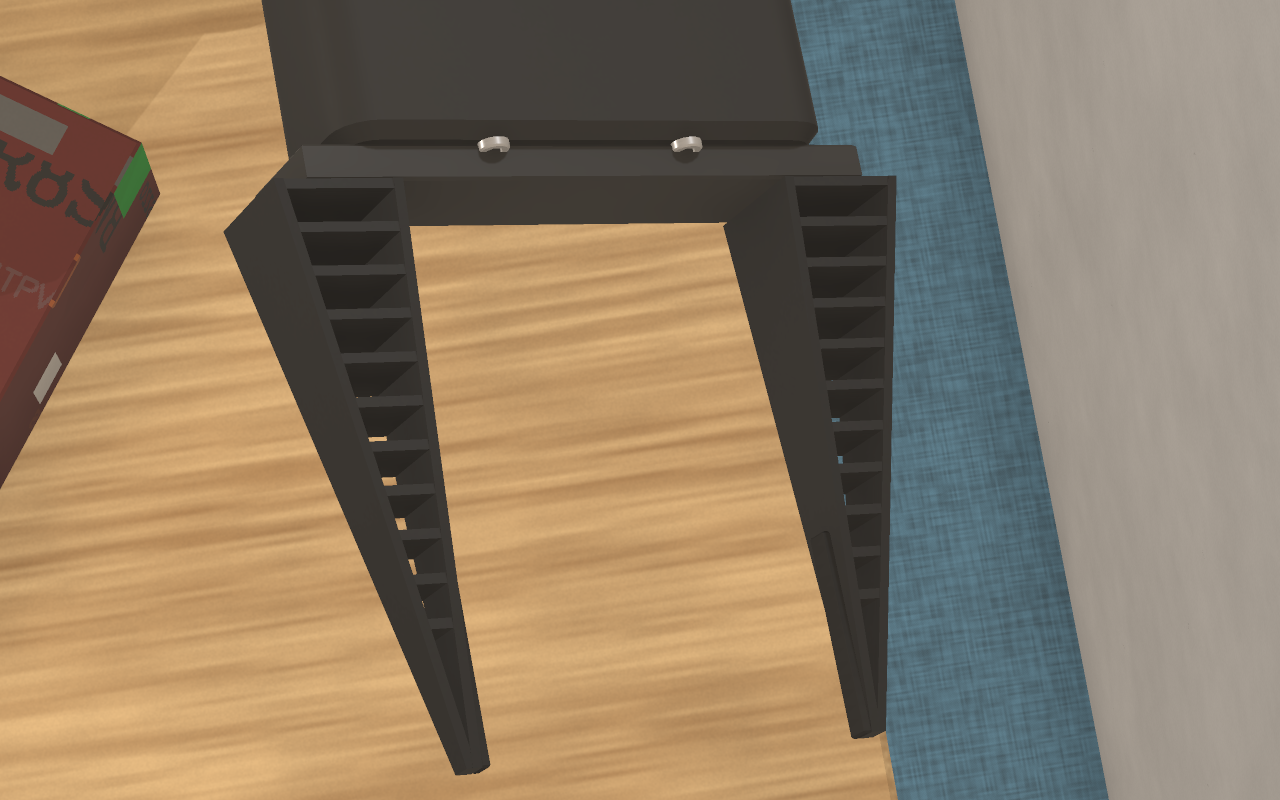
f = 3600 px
How far does the spot at pixel (304, 77) lie from the point of view of this shot? Tell me briefly.
Answer:
The spot at pixel (304, 77) lies at roughly 551 mm from the camera.
Estimate the camera's range to the spot at pixel (422, 550). Tell me briefly.
Answer:
From the lens, the spot at pixel (422, 550) is about 537 mm away.
Quick one: depth of the spot at pixel (248, 345)? Tell me briefly.
Answer:
Measured from the camera, the spot at pixel (248, 345) is 903 mm away.
Is the spot at pixel (443, 485) nearer the camera than the spot at pixel (430, 358) is?
Answer:
yes
how far away is the spot at pixel (259, 334) from the camera in this shot
Tell me briefly.
Answer:
Measured from the camera, the spot at pixel (259, 334) is 904 mm away.
camera to the spot at pixel (28, 106) distance pls
Tell me briefly.
Answer:
The estimated depth of the spot at pixel (28, 106) from the camera is 872 mm.
